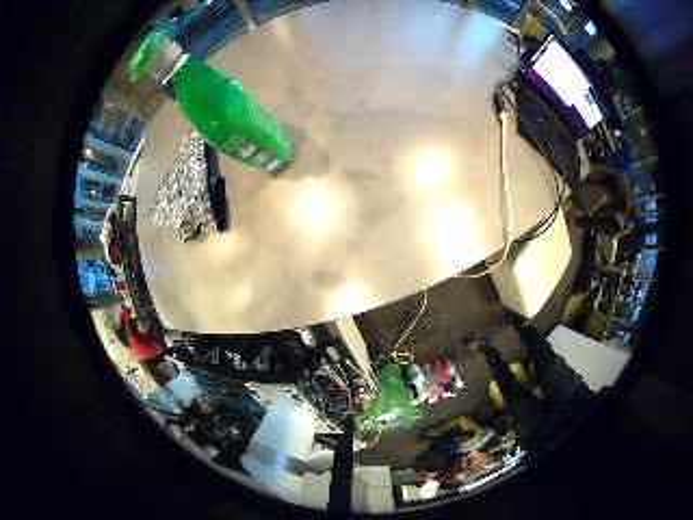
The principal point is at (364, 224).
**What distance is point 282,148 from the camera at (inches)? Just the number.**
7.9

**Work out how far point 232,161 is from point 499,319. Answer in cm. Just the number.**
166.4

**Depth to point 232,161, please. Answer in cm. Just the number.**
24.2

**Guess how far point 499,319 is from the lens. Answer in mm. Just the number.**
881

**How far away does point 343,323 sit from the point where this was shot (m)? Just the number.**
0.628

